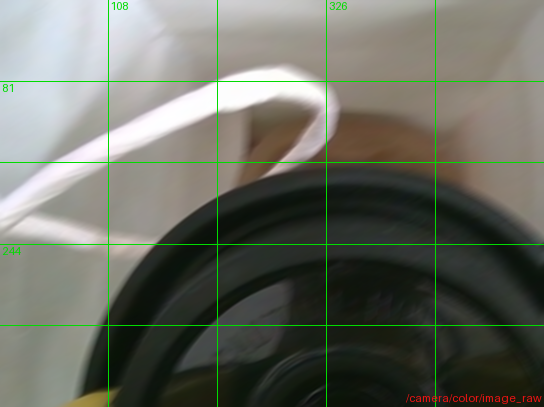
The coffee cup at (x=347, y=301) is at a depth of 8.0 centimeters.
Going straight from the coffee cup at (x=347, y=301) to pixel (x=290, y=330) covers 0.8 centimeters.
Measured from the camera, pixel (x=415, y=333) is 7.9 centimeters away.
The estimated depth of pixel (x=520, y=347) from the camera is 7.8 centimeters.
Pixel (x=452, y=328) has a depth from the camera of 7.9 centimeters.
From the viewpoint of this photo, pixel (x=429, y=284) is 7.9 centimeters away.
